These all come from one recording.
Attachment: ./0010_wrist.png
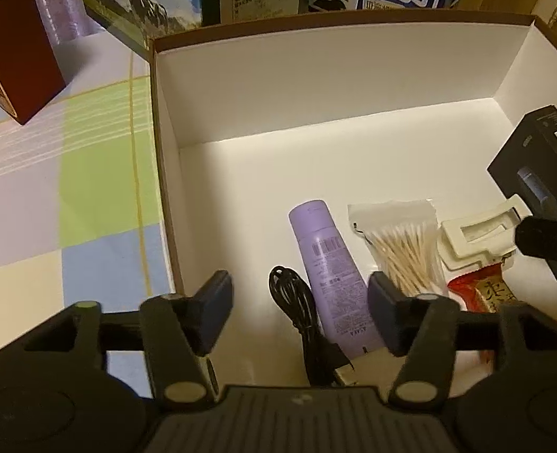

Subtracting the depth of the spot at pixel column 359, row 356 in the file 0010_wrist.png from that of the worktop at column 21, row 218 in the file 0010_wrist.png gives 4 centimetres.
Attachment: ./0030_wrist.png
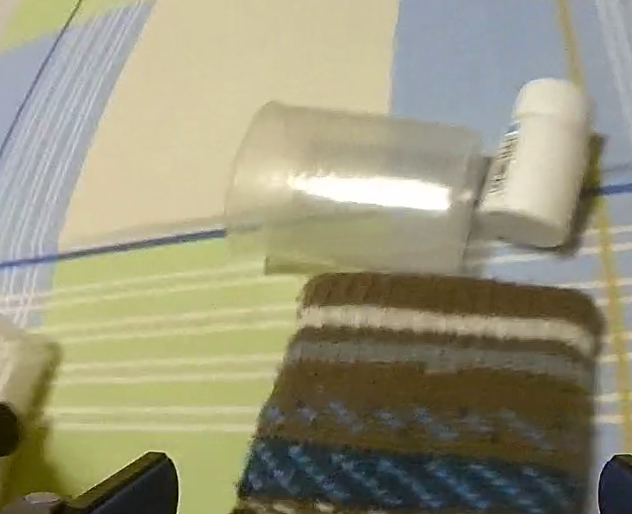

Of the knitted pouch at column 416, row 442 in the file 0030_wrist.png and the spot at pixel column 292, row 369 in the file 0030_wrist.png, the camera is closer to the knitted pouch at column 416, row 442 in the file 0030_wrist.png.
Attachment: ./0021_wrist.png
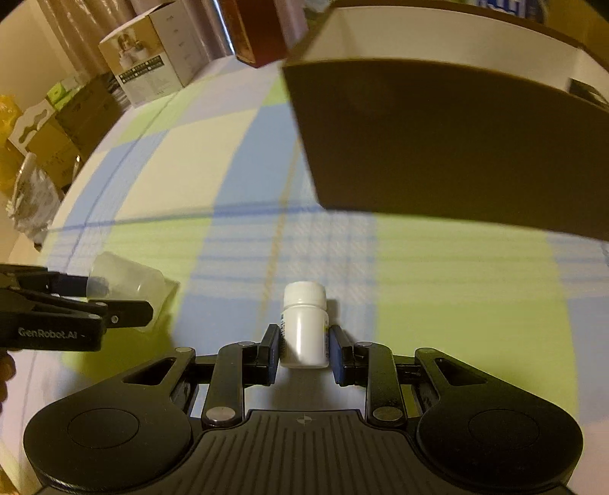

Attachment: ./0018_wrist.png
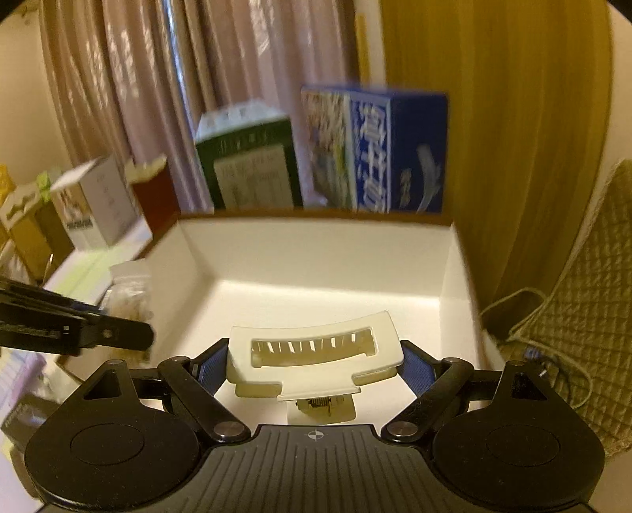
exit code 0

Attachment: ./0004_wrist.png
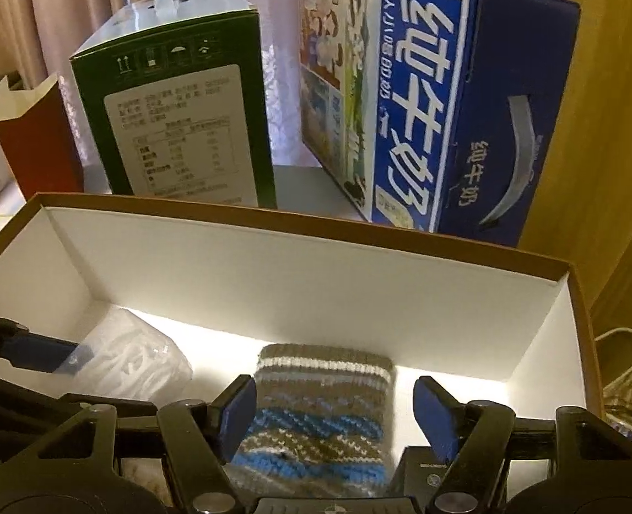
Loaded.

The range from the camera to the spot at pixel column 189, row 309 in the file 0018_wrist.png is 39 centimetres.
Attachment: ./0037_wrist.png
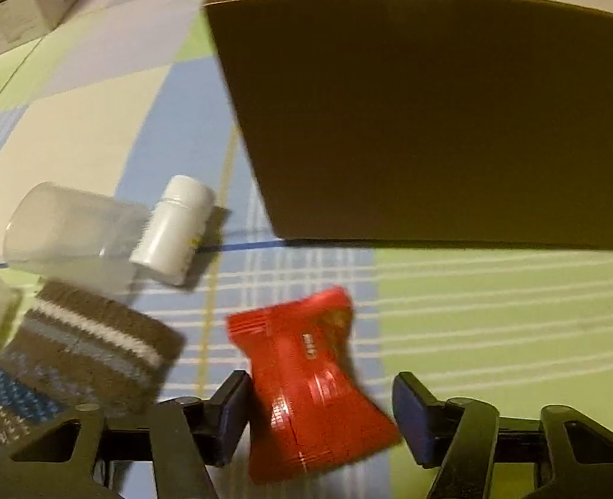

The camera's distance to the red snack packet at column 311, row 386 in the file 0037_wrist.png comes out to 14 centimetres.
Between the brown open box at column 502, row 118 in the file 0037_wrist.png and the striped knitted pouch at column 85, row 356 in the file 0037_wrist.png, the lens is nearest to the brown open box.
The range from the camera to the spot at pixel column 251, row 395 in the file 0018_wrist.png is 11 centimetres.
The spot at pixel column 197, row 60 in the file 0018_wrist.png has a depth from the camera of 100 centimetres.
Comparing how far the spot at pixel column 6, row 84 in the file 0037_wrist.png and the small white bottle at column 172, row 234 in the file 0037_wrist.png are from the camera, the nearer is the small white bottle at column 172, row 234 in the file 0037_wrist.png.
